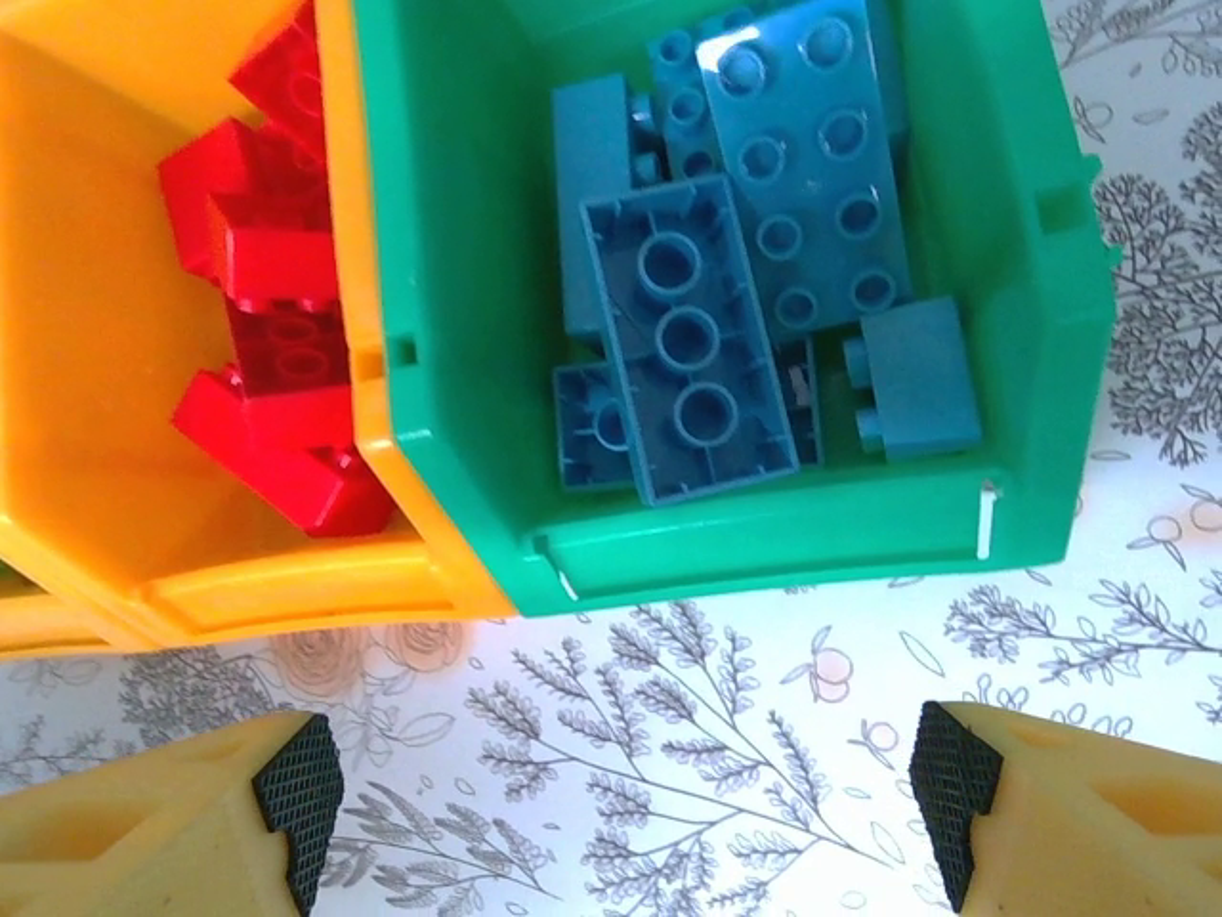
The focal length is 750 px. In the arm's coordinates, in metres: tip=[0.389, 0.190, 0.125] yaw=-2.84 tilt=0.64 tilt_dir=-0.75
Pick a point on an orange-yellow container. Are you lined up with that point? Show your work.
Orange-yellow container: at (163, 554)
Going straight down, the gripper lands at: (765, 634)
Offset right in the image ≈ -0.167 m
Offset up in the image ≈ 0.023 m
Image right, in the arm's axes = (cos(yaw), sin(yaw)) = (cos(-2.84), sin(-2.84)) = (-0.955, -0.297)
Image up, in the arm's axes = (-sin(yaw), cos(yaw)) = (0.297, -0.955)
Move = offset right × image right + offset up × image up = -0.167 × (-0.955, -0.297) + 0.023 × (0.297, -0.955) = (0.166, 0.028) m
Target = tip + move = (0.389, 0.190) + (0.166, 0.028) = (0.555, 0.218) m
Length of the move = √(0.166² + 0.028²) = 0.168 m
Lined up (within 0.02 m)? 0.168 ≥ 0.02, so no
